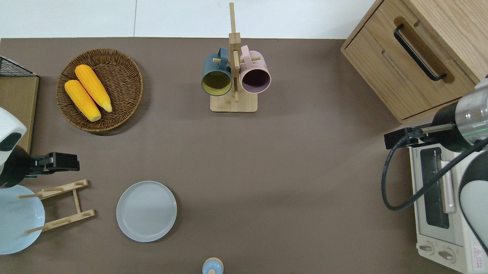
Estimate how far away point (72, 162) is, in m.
0.502
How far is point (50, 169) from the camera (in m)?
0.490
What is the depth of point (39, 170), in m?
0.468
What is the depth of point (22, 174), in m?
0.428
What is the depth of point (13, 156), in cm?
41.0
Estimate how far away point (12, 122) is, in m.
0.375
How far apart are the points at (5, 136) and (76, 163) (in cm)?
14.8
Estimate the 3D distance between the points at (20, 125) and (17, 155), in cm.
7.1
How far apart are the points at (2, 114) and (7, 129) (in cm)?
2.6
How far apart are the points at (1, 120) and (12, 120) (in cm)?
1.2
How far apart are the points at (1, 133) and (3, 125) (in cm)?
1.3
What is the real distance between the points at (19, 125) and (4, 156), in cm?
4.9
